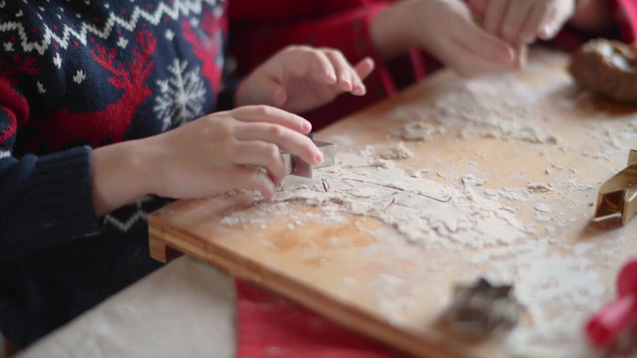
**Depth to the metal cookie cutter at (306, 166), please. [inches] Tell me briefly.**
20.7 inches from the camera.

**farther from camera: the surface at (604, 277) than the surface at (451, 191)? (Y/N)**
N

**Which object, the surface at (248, 117) or the surface at (486, 49), has more distance to the camera? Tell me briefly.**
the surface at (486, 49)

